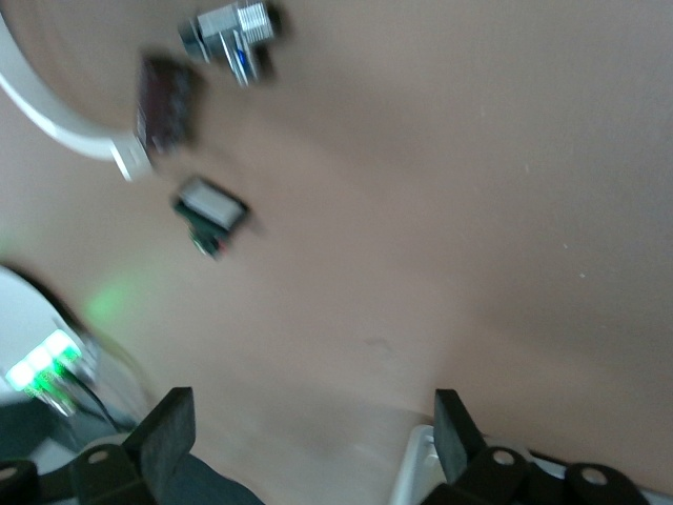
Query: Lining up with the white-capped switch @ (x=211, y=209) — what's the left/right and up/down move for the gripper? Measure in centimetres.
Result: 8.5 centimeters left and 8.5 centimeters up in the end effector's frame.
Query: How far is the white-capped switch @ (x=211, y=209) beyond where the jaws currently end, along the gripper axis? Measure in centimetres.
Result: About 14.6 centimeters, forward only.
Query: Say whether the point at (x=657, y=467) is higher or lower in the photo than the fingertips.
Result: In the photo, the point at (x=657, y=467) appears lower than the fingertips.
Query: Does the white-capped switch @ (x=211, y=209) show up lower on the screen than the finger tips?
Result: No.
